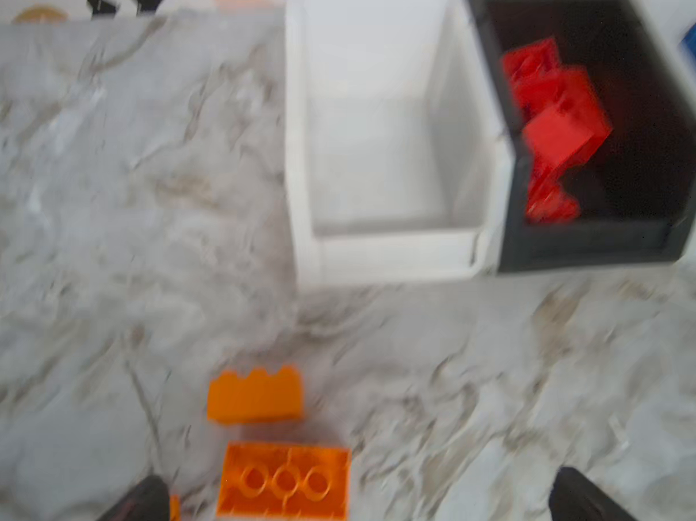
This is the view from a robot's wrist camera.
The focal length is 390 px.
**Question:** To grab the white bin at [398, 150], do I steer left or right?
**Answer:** Right.

